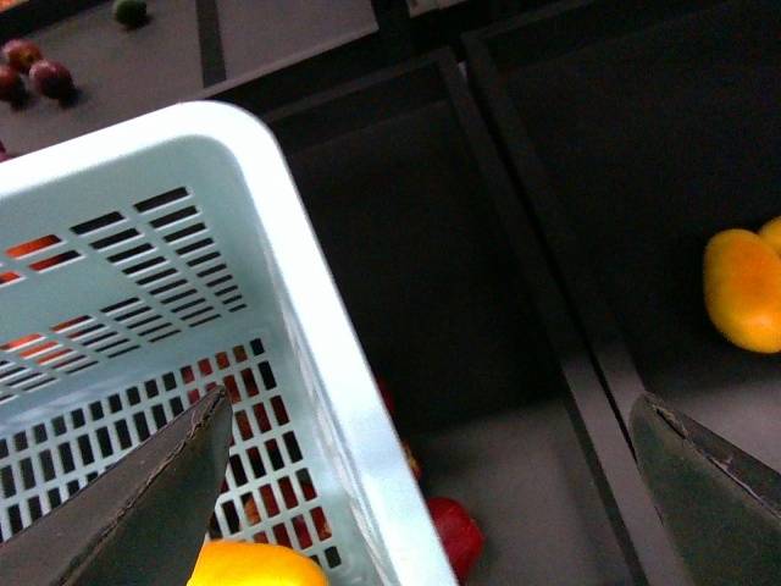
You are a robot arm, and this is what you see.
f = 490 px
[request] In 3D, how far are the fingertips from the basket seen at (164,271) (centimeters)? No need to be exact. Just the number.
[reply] 22
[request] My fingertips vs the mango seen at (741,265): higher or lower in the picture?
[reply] lower
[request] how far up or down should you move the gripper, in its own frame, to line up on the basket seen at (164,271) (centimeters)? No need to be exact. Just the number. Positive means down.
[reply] 5
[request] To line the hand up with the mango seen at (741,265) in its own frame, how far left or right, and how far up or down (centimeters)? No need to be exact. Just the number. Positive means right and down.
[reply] (29, 11)
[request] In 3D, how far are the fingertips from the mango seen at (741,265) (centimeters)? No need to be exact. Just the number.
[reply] 43
